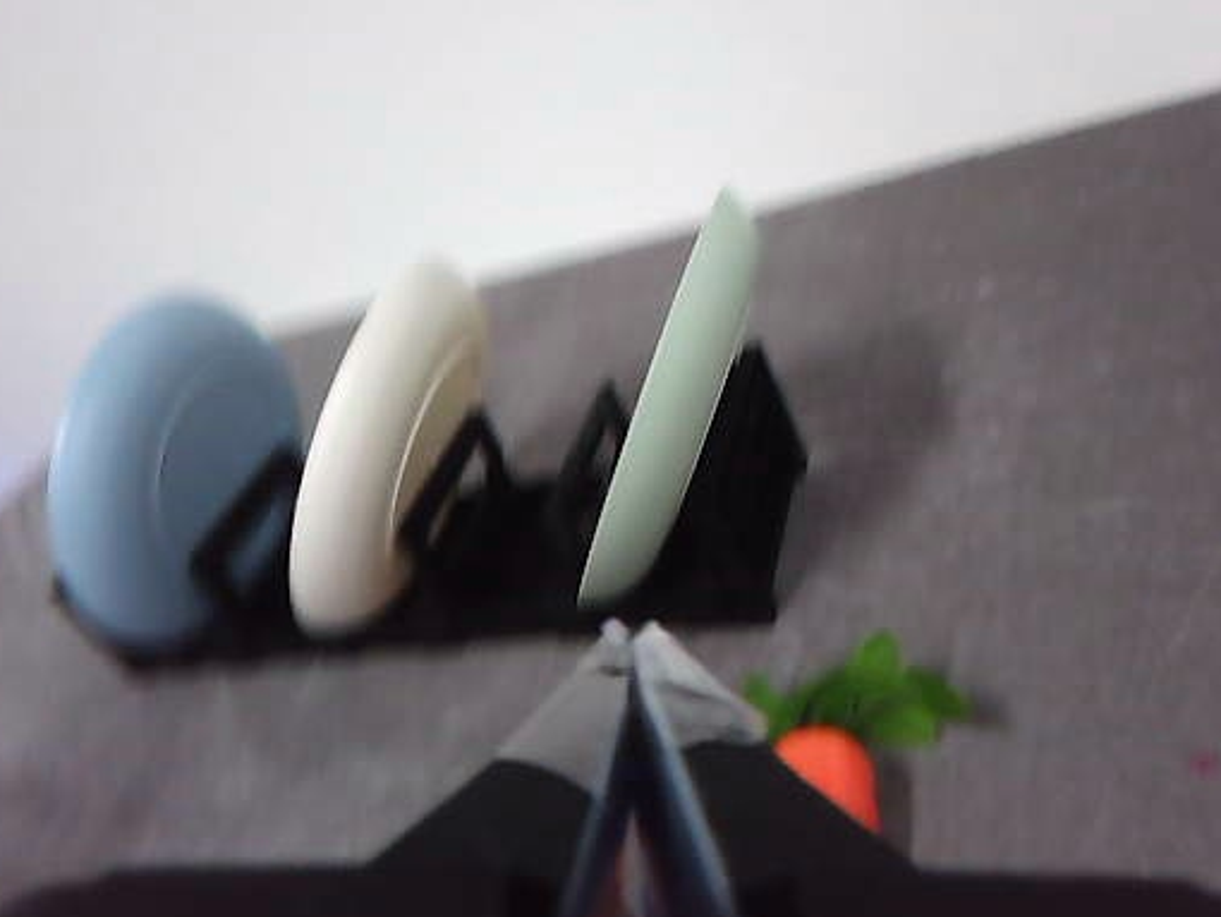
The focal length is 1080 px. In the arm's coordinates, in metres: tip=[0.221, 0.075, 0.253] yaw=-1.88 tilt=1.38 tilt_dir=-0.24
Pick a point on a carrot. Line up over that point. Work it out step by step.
Carrot: at (831, 760)
Where the gripper would land: below the picture
Gap right in the picture ≈ 0.004 m
Gap up in the picture ≈ 0.152 m
Picture right, in the arm's axes = (cos(yaw), sin(yaw)) = (cos(-1.88), sin(-1.88)) = (-0.304, -0.953)
Picture up, in the arm's axes = (-sin(yaw), cos(yaw)) = (0.953, -0.304)
Move = gap right × picture right + gap up × picture up = 0.004 × (-0.304, -0.953) + 0.152 × (0.953, -0.304) = (0.144, -0.050) m
Target = tip + move = (0.221, 0.075) + (0.144, -0.050) = (0.365, 0.025) m
Length of the move = √(0.144² + (-0.050)²) = 0.152 m
Lined up to begin with (within 0.02 m)? 0.152 ≥ 0.02, so no
